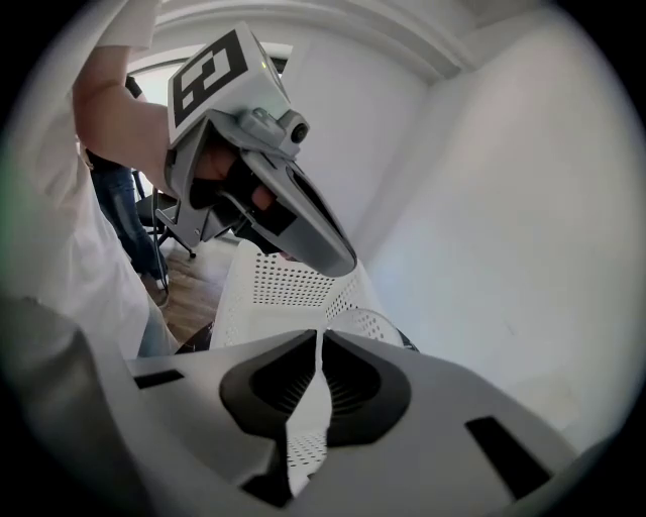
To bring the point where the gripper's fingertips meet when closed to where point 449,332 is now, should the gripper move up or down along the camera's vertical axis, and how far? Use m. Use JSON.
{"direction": "down", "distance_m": 0.211}

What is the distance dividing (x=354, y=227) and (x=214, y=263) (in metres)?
1.341

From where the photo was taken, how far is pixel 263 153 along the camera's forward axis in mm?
100

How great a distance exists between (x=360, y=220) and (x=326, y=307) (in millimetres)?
1134

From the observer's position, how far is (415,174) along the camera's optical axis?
0.807 metres

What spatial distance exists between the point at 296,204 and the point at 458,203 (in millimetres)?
730

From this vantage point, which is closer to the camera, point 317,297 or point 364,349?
point 364,349

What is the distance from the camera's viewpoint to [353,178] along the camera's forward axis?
1186mm

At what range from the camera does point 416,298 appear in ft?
1.994

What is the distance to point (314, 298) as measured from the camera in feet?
1.357

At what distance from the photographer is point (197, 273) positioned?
102.7cm

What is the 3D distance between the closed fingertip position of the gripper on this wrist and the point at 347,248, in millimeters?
66

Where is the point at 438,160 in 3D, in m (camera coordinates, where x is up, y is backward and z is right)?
(0.521, -0.627, 0.611)

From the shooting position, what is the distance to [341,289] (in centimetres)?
39.4

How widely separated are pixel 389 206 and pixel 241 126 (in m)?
1.097

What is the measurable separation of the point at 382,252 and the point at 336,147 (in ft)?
2.851

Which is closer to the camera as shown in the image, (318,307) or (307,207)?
(307,207)

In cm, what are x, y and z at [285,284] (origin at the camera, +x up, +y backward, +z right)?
(-6.7, -36.4, -9.7)

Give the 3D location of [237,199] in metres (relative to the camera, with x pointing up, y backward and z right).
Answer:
(0.044, -0.103, -0.066)

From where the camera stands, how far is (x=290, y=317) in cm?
40.6

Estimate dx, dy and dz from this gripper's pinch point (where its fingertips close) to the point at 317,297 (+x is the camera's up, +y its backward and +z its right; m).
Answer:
(-0.059, -0.306, -0.014)

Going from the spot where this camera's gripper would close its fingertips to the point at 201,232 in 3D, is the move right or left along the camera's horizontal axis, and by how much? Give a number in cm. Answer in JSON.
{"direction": "left", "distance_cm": 11.0}

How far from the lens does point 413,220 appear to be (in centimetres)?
75.6

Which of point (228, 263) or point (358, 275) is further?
point (228, 263)

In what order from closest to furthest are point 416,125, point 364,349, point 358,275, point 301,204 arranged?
1. point 364,349
2. point 301,204
3. point 358,275
4. point 416,125

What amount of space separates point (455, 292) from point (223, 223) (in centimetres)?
66.7

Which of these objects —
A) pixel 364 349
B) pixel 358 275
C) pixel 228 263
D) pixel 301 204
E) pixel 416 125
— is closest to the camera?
pixel 364 349
